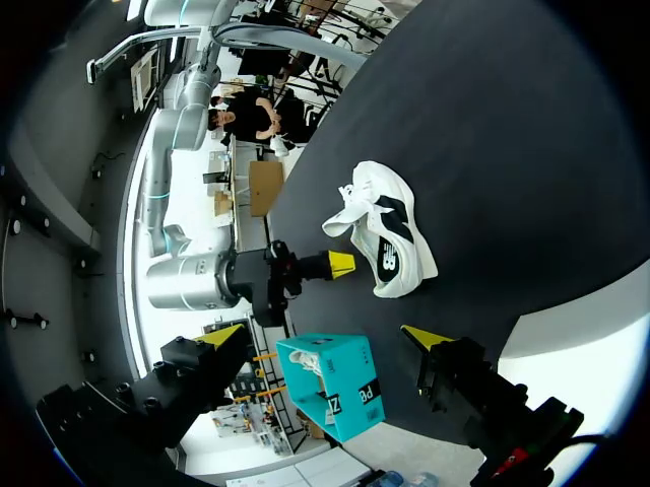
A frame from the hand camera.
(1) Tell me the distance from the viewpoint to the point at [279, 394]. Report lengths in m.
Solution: 2.9 metres
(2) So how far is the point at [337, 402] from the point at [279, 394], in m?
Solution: 3.3 metres
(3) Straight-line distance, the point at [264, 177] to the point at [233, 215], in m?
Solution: 0.8 metres
